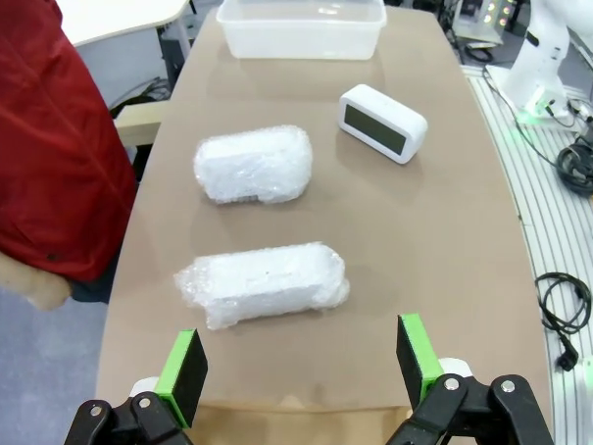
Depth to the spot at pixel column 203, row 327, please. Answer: 0.418 meters or so.
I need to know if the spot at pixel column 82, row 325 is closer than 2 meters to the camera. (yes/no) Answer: Yes
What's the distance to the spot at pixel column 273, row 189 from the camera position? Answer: Close to 0.464 meters.
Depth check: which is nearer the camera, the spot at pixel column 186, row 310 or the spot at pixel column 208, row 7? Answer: The spot at pixel column 186, row 310, I think.
